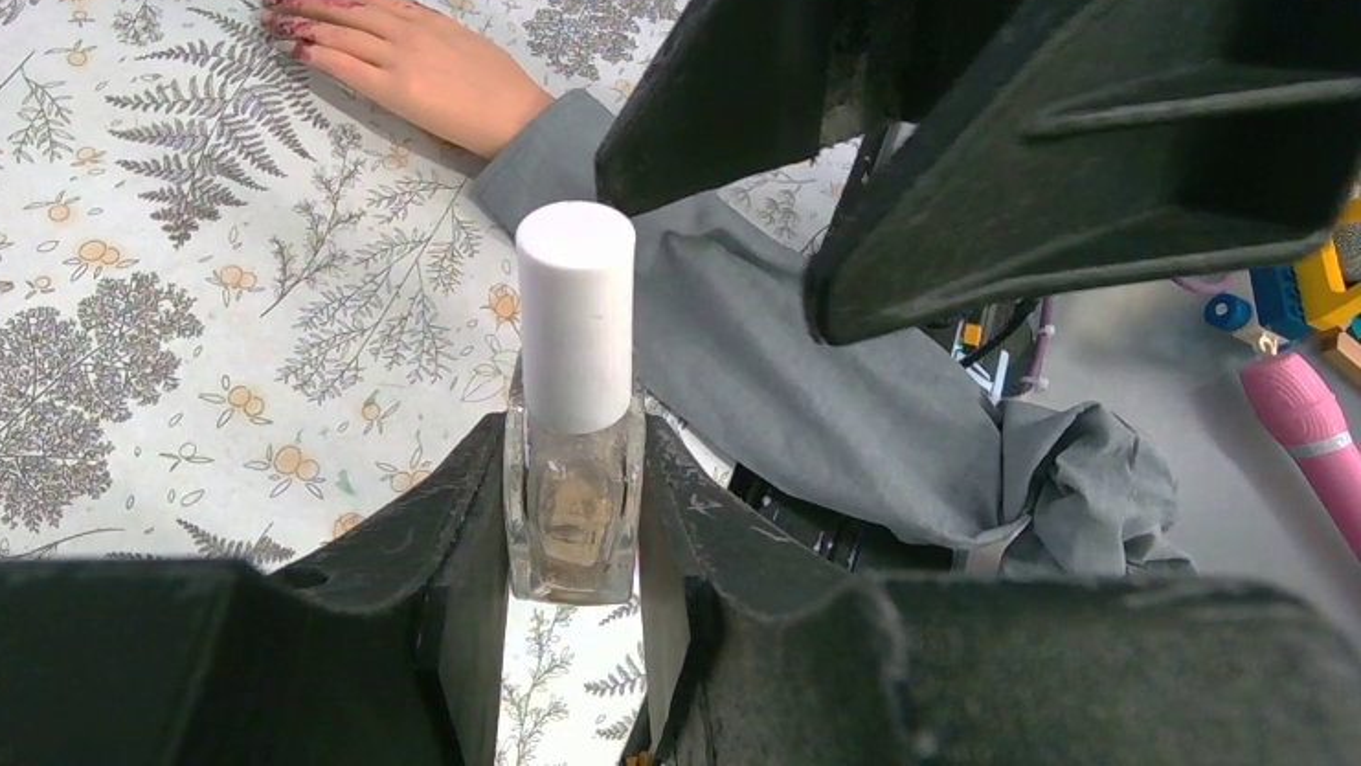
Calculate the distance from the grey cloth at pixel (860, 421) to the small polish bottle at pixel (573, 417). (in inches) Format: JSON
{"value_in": 12.8}

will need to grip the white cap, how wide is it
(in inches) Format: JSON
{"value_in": 0.6}

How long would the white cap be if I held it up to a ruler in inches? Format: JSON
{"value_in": 1.3}

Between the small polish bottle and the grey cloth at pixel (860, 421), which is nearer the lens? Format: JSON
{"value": "small polish bottle"}

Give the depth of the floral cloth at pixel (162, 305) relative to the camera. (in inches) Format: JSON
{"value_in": 14.1}

